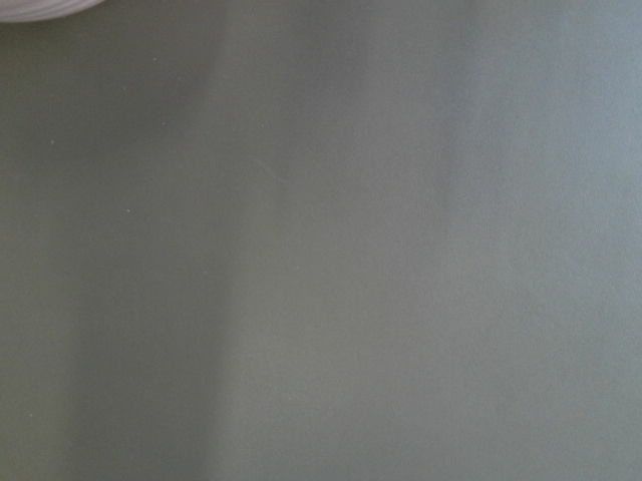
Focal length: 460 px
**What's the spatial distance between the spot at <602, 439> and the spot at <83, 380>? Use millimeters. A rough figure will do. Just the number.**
324

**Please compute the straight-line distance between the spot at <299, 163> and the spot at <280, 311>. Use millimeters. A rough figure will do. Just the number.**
89

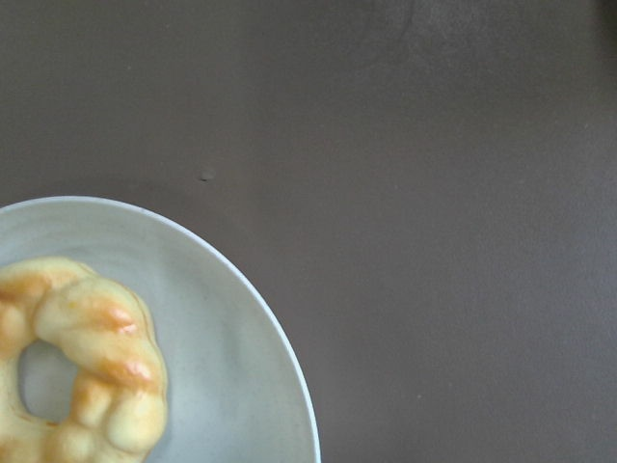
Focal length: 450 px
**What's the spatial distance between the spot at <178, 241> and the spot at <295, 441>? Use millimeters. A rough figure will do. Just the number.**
91

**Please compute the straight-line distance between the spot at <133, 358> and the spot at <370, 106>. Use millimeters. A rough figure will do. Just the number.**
140

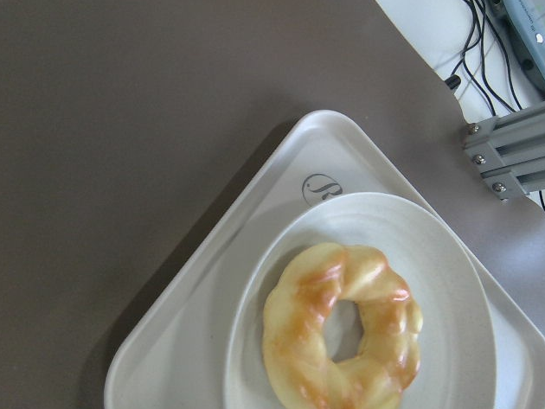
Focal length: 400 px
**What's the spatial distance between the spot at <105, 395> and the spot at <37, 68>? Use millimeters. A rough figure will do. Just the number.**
154

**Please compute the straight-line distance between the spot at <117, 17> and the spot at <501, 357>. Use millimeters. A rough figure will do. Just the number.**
361

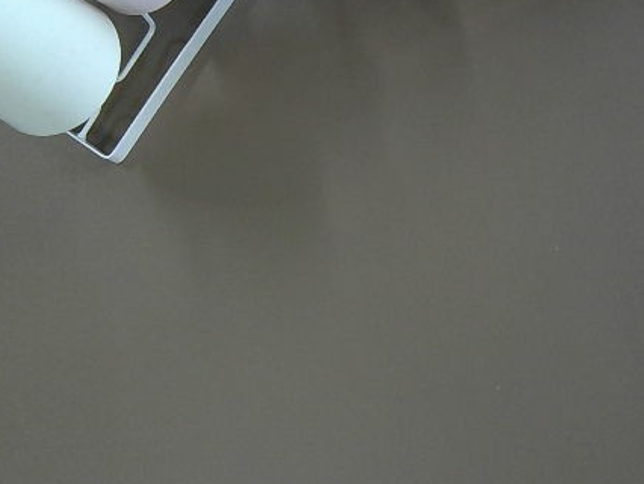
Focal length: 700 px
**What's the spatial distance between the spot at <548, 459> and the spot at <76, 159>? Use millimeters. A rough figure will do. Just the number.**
330

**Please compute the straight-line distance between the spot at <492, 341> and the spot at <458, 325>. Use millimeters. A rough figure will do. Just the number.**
20

